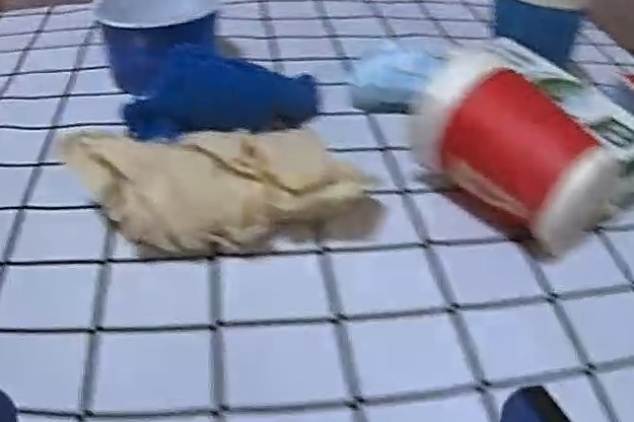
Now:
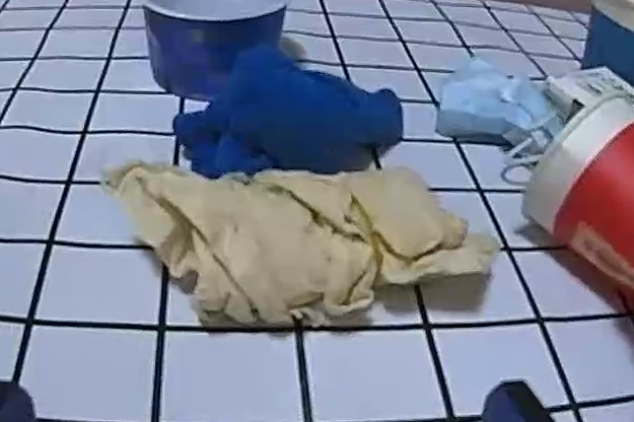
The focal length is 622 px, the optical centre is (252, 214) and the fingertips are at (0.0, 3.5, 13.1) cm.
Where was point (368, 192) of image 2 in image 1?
[265, 143]
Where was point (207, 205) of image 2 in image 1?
[133, 159]
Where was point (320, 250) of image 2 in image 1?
[223, 187]
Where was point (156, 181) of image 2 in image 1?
[96, 145]
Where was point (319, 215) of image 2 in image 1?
[221, 161]
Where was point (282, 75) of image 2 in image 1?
[205, 64]
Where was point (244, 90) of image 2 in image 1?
[174, 78]
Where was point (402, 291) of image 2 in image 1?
[300, 224]
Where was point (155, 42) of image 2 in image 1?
[111, 51]
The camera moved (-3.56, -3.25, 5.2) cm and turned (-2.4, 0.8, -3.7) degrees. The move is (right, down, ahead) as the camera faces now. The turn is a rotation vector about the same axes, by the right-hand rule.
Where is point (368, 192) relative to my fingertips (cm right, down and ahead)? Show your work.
In image 1: (265, 143)
Lens distortion: small
With the camera's turn undone = (265, 143) rotated by (2.4, -0.8, 3.7) degrees = (262, 117)
Parallax in x = 262 − 368 = -106 px
Pixels from centre = 262 − 252 = 10 px
Depth = (focal length × move right − pixels from centre × move ahead) ÷ parallax = (622 × (-3.56) − 10 × 5.2) ÷ (-106) = (-2214.32 − 52) ÷ (-106) = -2266.32 ÷ (-106) = 21.4 cm
Right of the camera = (x − centre x) × depth ÷ focal length = (368 − 252) × 21.4 ÷ 622 = 4.0 cm
Down from the camera = (y − centre y) × depth ÷ focal length = (192 − 214) × 21.4 ÷ 622 = -0.8 cm
Offset = (right, down, depth) − fingertips = (4.0, -0.8, 21.4) − (0.0, 3.5, 13.1) = (4.0, -4.3, 8.3) cm
Would closing now pinch that exact spot? no
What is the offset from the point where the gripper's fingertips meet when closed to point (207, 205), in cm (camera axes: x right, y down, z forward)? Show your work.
In image 1: (133, 159)
Lens distortion: small
With the camera's turn undone = (133, 159) rotated by (2.4, -0.8, 3.7) degrees = (128, 125)
Parallax in y = 125 − 205 = -80 px
Pixels from centre = 125 − 214 = -89 px
Depth = (focal length × move down − pixels from centre × move ahead) ÷ parallax = (622 × (-3.25) − (-89) × 5.2) ÷ (-80) = (-2021.5 − (-462.8)) ÷ (-80) = -1558.7 ÷ (-80) = 19.5 cm
Right of the camera = (x − centre x) × depth ÷ focal length = (207 − 252) × 19.5 ÷ 622 = -1.4 cm
Down from the camera = (y − centre y) × depth ÷ focal length = (205 − 214) × 19.5 ÷ 622 = -0.3 cm
Offset = (right, down, depth) − fingertips = (-1.4, -0.3, 19.5) − (0.0, 3.5, 13.1) = (-1.4, -3.8, 6.4) cm
Would closing now pinch that exact spot? no
